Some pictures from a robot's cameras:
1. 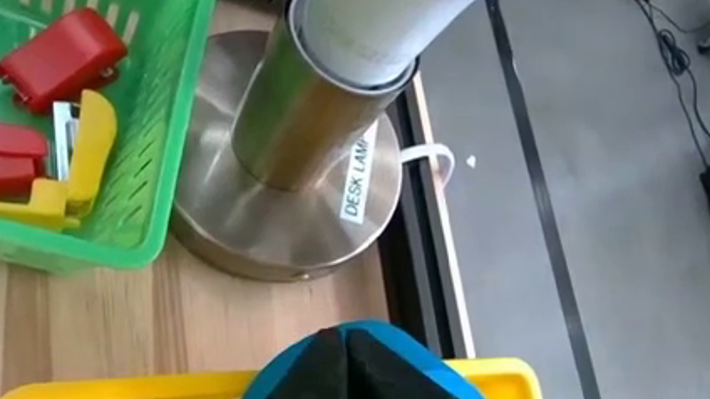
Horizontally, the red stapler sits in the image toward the left.
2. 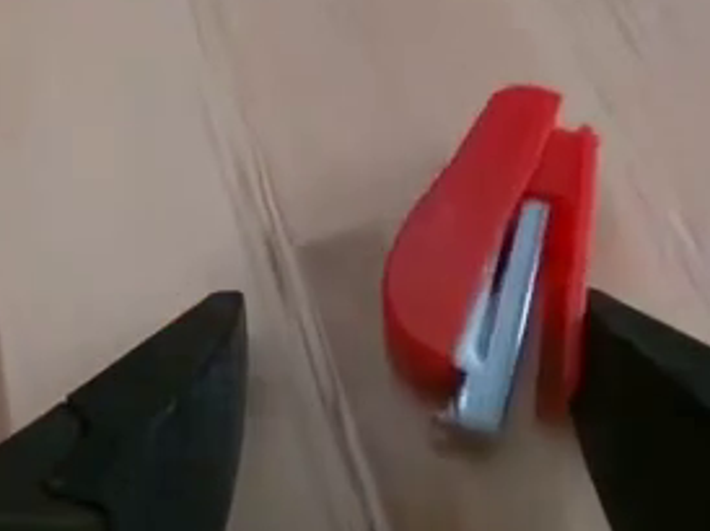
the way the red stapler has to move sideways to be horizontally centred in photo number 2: left.
